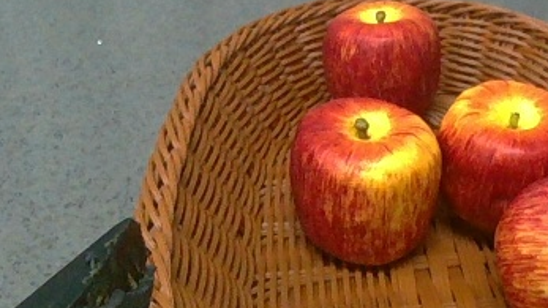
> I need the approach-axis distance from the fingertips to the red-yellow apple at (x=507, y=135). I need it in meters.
0.147 meters.
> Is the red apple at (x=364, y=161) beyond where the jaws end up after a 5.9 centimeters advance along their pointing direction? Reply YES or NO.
YES.
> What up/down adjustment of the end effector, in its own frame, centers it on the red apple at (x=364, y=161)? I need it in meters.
The up/down offset of the red apple at (x=364, y=161) from the tool axis, in the tool frame, is 0.086 meters down.
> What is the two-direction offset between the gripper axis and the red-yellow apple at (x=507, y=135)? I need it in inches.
The gripper should go 2.5 inches right and 3.2 inches down.
